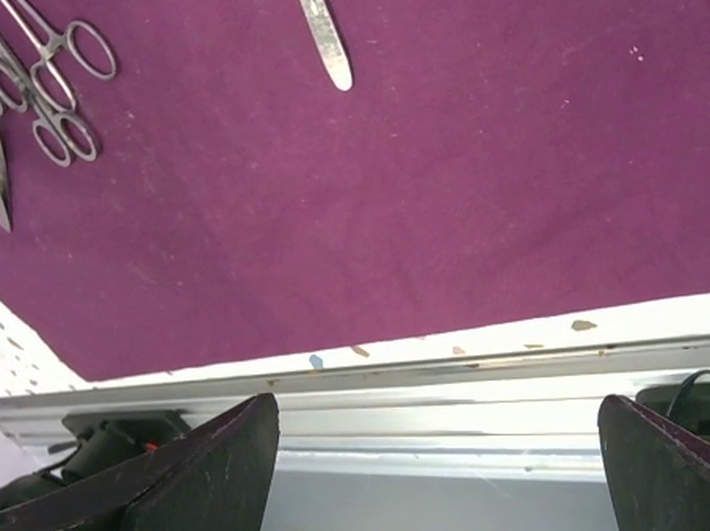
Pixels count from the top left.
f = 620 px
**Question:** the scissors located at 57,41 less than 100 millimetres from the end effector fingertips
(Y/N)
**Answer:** N

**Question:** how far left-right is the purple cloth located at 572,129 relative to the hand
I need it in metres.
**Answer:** Right: 0.051 metres

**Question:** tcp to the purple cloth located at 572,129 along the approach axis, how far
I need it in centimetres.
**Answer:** Around 13.2 centimetres

